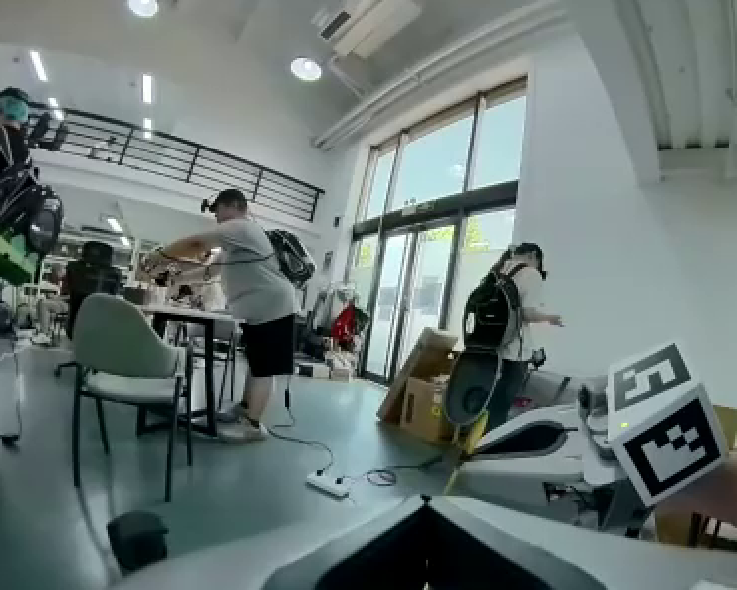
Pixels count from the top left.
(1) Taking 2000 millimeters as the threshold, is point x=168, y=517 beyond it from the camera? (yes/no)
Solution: no
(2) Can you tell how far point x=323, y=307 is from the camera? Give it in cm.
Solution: 496.7
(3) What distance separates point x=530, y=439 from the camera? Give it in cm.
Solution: 21.0
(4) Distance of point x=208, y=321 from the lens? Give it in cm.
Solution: 181.1
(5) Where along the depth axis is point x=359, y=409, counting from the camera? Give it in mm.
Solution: 2914
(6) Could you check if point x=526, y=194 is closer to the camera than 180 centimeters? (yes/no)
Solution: no
